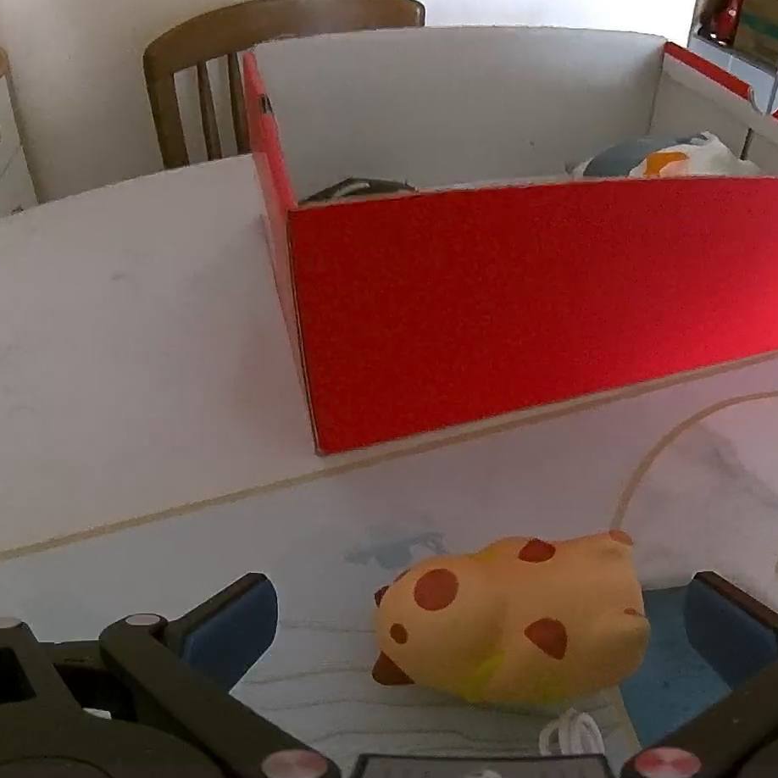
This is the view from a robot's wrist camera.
Operator: the tabletop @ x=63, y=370 vs the spotted toy, which is further away
Robot: tabletop
Operator: Let me know the length of the spotted toy. Answer in mm. Just the number.
Robot: 72
Operator: how far the tabletop from the spotted toy @ x=513, y=625
Answer in mm. Just the number.
Robot: 250
